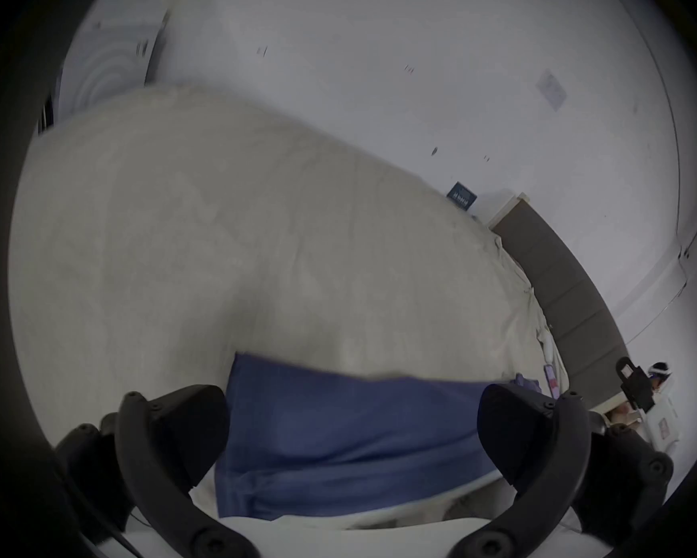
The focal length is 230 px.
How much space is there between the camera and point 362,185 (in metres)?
0.607

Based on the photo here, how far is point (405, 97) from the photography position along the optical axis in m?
0.786

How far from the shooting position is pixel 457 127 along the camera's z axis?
864 mm

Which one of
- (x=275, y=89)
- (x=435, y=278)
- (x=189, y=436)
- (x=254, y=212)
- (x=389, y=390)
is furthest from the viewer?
(x=275, y=89)

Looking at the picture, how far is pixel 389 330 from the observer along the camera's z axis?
0.326 meters

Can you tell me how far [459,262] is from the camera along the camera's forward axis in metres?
0.605

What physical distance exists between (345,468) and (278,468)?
0.221 ft

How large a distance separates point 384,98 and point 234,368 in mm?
1118

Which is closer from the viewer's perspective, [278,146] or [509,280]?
[278,146]

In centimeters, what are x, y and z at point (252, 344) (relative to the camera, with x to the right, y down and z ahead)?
(-9.9, 6.8, 21.7)

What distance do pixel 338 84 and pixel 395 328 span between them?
3.389 ft

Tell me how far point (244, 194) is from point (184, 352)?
27.2 cm

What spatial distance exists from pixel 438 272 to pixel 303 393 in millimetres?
414

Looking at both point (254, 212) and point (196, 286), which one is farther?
point (254, 212)

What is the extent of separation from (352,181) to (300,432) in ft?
1.905

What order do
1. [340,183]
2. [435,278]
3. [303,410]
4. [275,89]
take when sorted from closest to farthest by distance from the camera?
1. [303,410]
2. [435,278]
3. [340,183]
4. [275,89]

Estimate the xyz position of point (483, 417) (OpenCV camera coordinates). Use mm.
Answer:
(54, 57, 70)

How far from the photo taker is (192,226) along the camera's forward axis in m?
0.256

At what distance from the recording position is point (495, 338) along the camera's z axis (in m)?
0.472

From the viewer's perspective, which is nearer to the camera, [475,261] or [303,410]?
[303,410]

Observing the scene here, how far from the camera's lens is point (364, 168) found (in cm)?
71.8

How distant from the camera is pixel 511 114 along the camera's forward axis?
0.747m

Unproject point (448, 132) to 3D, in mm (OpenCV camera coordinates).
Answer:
(488, -718, 890)
